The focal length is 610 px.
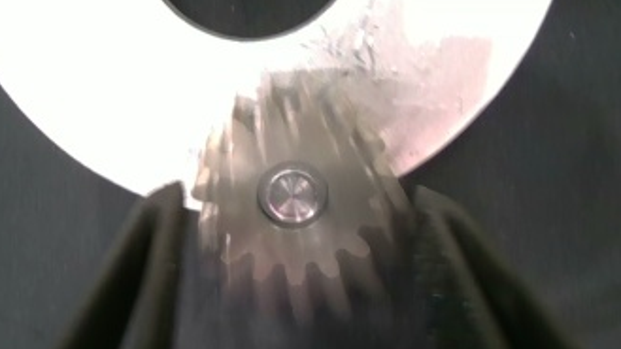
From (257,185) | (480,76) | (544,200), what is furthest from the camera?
(544,200)

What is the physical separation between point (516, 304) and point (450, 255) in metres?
0.01

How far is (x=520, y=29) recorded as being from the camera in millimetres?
148

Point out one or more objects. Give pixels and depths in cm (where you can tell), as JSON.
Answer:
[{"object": "pin", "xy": [291, 195], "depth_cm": 11.3}, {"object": "silver ring plate", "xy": [76, 57]}, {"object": "smaller gear", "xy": [301, 272], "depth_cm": 11.4}]

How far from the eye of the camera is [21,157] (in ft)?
0.52

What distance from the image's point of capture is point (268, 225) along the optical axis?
0.11m

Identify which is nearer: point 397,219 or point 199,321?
point 397,219

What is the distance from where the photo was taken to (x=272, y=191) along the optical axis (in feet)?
0.37

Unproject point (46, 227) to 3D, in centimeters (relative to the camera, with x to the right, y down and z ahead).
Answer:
(-7.4, 1.5, 16.4)

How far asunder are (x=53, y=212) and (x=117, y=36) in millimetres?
54

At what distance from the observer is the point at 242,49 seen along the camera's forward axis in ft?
0.48

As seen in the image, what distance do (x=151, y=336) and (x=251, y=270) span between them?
35 mm

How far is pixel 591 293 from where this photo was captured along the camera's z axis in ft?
0.61

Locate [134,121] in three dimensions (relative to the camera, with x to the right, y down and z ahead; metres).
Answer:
(-0.044, -0.013, 0.150)

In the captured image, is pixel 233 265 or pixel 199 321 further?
pixel 199 321

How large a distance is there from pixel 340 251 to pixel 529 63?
0.08 m

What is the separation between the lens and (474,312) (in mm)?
92

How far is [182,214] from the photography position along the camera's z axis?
0.11 metres
